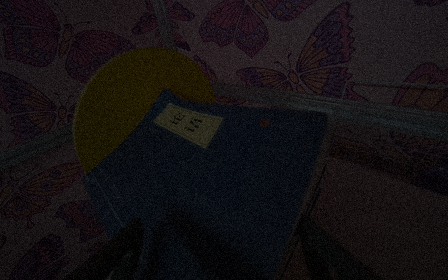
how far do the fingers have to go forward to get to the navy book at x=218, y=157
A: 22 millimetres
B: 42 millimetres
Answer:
B: 42 millimetres
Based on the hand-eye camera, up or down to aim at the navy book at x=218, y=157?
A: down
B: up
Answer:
B: up
